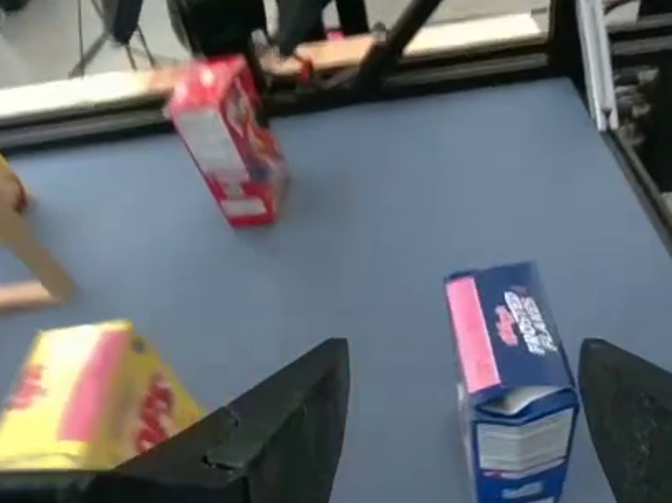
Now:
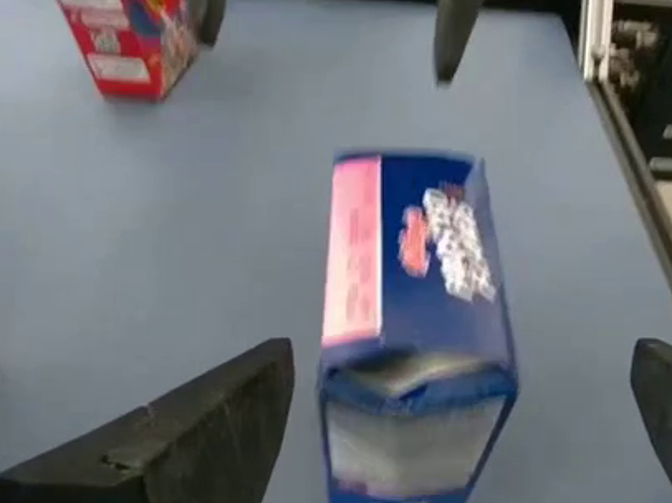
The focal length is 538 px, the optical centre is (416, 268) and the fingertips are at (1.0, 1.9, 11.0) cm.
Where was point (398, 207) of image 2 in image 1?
[491, 307]
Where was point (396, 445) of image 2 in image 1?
[518, 445]
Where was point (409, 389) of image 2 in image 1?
[520, 411]
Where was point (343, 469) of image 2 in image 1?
[487, 465]
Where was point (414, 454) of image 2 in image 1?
[529, 449]
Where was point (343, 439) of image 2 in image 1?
[486, 443]
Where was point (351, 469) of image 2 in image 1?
[492, 464]
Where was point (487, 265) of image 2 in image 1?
[549, 334]
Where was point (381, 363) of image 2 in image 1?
[502, 397]
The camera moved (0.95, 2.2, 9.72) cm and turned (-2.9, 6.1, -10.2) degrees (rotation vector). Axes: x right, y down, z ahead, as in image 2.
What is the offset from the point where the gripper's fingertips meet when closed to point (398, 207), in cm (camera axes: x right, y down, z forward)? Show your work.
In image 1: (491, 307)
Lens distortion: small
Without the rotation = (491, 307) rotated by (2.9, -6.1, 10.2) degrees = (428, 287)
Shift in y = 287 − 207 = 80 px
Pixels from centre = 287 − 268 = 19 px
Depth = (focal length × move down − pixels from centre × move ahead) ÷ shift = (538 × 2.2 − 19 × 9.72) ÷ 80 = (1183.6 − 184.68) ÷ 80 = 998.92 ÷ 80 = 12.5 cm
Right of the camera = (x − centre x) × depth ÷ focal length = (398 − 416) × 12.5 ÷ 538 = -0.4 cm
Down from the camera = (y − centre y) × depth ÷ focal length = (207 − 268) × 12.5 ÷ 538 = -1.4 cm
Offset = (right, down, depth) − fingertips = (-0.4, -1.4, 12.5) − (1.0, 1.9, 11.0) = (-1.4, -3.3, 1.5) cm
Between the fingers? no
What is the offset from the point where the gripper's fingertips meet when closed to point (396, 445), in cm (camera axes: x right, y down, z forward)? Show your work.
In image 1: (518, 445)
Lens distortion: small
Without the rotation = (518, 445) rotated by (2.9, -6.1, 10.2) degrees = (429, 423)
Shift in x = 429 − 396 = 33 px
Pixels from centre = 429 − 416 = 13 px
Depth = (focal length × move right − pixels from centre × move ahead) ÷ shift = (538 × 0.95 − 13 × 9.72) ÷ 33 = (511.1 − 126.36) ÷ 33 = 384.74 ÷ 33 = 11.7 cm
Right of the camera = (x − centre x) × depth ÷ focal length = (396 − 416) × 11.7 ÷ 538 = -0.4 cm
Down from the camera = (y − centre y) × depth ÷ focal length = (445 − 268) × 11.7 ÷ 538 = 3.8 cm
Offset = (right, down, depth) − fingertips = (-0.4, 3.8, 11.7) − (1.0, 1.9, 11.0) = (-1.4, 1.9, 0.7) cm
Between the fingers? no
